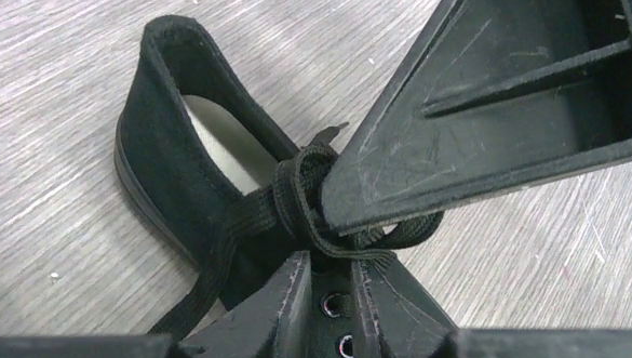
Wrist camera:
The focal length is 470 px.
Input: how much behind the surface at (95, 92) is the surface at (261, 8)
1: 0.06 m
2: 0.03 m
Output: 1
Input: What's the z-distance of the surface at (408, 111) from the camera?
1: 0.97 m
2: 0.24 m
3: 0.12 m
4: 0.48 m
Output: 3
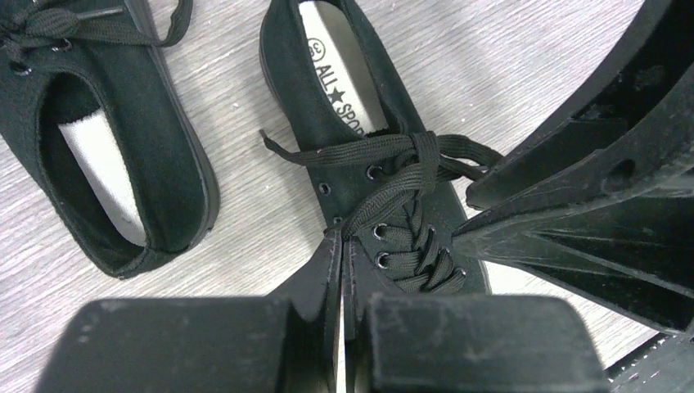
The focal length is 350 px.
Input: how much behind the surface at (330, 310) is the surface at (582, 56)
1: 0.37 m
2: 0.12 m
3: 0.25 m
4: 0.17 m
Output: 4
Input: What's the z-distance of the surface at (538, 97) from the camera?
1: 0.13 m
2: 0.46 m
3: 0.25 m
4: 0.87 m
Output: 3
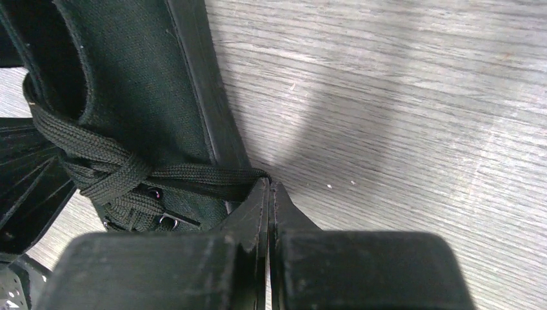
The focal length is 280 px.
Input: What's the z-distance of the surface at (342, 214) from the camera?
1: 0.07 m
2: 0.04 m
3: 0.28 m
4: 0.14 m
Output: 4
